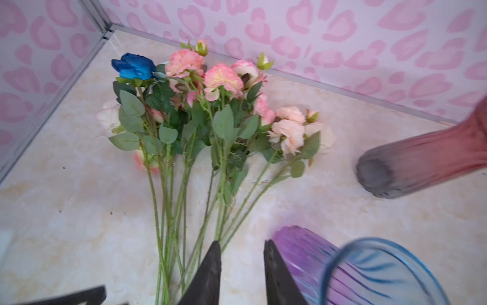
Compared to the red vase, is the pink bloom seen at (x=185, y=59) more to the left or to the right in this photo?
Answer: left
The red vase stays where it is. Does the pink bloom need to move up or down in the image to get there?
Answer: down
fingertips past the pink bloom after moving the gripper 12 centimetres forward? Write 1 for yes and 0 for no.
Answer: 0
